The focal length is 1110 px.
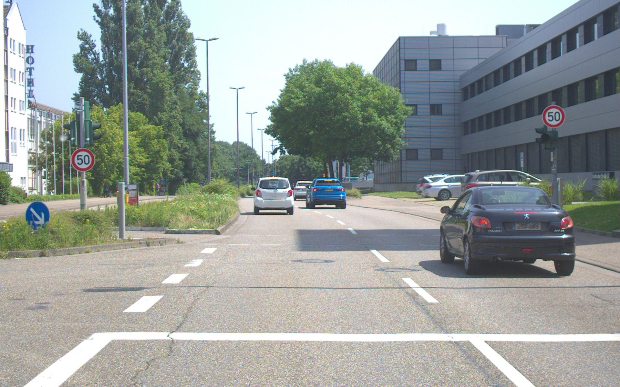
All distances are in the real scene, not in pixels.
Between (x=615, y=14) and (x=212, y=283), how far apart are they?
49241mm

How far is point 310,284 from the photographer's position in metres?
15.7

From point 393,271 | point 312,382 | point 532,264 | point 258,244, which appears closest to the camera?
point 312,382

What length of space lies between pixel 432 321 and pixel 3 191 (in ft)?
198

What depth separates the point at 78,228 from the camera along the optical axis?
22.6 meters

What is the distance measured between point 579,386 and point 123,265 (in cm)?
1235

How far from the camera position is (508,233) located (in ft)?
51.3

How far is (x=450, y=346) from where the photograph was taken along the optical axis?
1000 centimetres

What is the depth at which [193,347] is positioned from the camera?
9.80 meters

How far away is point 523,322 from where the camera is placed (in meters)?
11.6

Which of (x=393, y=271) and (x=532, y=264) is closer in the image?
(x=532, y=264)

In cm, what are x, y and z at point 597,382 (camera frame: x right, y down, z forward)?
(218, 145, 832)

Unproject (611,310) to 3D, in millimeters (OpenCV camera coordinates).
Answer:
(3488, 1378, 12708)

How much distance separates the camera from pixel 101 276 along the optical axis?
17.0m

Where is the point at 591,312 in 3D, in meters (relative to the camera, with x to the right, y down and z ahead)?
(3.23, 1.39, 12.59)

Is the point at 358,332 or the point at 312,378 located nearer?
the point at 312,378

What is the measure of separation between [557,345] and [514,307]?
9.09 feet

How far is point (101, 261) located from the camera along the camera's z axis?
19.9 m

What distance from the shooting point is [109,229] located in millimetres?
26035

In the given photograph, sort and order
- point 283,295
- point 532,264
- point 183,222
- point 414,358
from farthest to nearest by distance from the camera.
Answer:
point 183,222
point 532,264
point 283,295
point 414,358

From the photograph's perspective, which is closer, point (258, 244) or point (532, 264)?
point (532, 264)

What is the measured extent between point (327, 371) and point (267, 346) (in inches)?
54.8

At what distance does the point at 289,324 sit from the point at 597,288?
18.9 ft
